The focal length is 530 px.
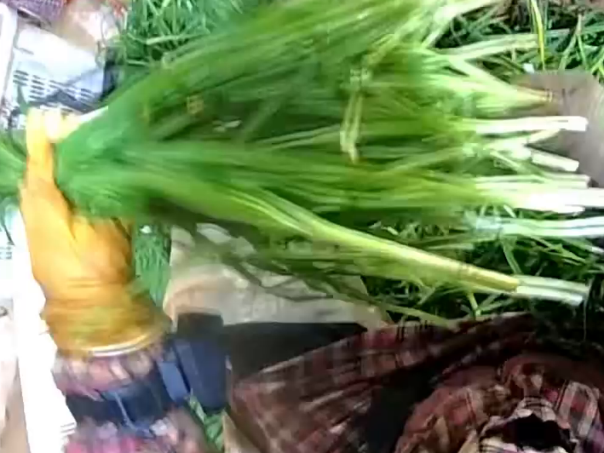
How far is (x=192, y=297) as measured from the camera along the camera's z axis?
0.452 m

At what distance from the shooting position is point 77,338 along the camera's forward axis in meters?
0.261

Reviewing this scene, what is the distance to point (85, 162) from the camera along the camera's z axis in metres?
0.268

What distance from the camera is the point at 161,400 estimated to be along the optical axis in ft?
0.986

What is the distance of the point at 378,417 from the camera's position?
1.348 feet

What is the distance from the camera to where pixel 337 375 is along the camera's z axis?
44.0cm

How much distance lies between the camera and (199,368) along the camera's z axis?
1.043 ft

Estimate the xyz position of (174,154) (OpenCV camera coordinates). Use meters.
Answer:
(-0.064, -0.035, 0.255)

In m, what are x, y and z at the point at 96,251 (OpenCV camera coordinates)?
(-0.110, 0.015, 0.268)

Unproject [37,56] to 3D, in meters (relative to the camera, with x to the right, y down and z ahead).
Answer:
(-0.543, -0.337, 0.934)

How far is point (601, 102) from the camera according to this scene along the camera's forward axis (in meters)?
0.289

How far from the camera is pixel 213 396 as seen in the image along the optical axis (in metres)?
0.331
